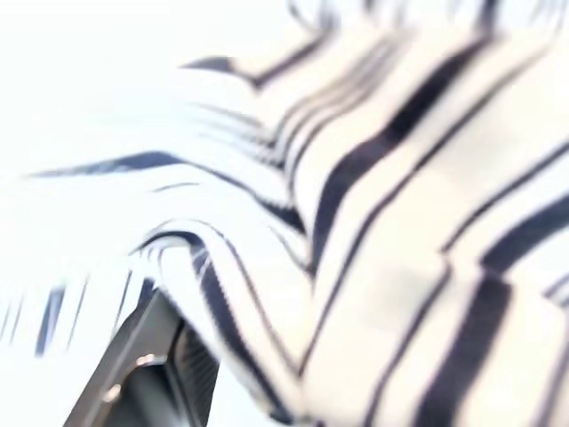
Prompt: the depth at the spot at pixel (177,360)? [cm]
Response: 5.6

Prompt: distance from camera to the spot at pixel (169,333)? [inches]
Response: 2.3

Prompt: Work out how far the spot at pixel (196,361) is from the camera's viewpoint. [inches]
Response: 2.5

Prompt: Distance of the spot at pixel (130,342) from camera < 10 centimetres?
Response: Yes.

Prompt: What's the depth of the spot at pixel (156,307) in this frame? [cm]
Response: 6.2

